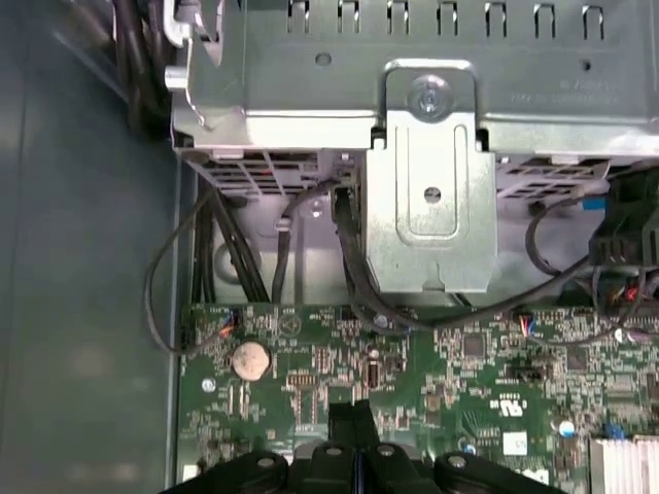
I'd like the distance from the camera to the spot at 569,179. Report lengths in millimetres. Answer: roughly 193 millimetres
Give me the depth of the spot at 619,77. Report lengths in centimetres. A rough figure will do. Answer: roughly 15 centimetres
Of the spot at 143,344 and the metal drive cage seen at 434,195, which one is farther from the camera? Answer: the spot at 143,344
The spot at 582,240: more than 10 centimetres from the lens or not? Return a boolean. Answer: true
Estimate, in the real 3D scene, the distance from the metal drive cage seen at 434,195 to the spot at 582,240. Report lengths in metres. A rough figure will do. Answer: roughly 0.15 metres
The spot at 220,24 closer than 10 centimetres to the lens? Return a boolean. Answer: false
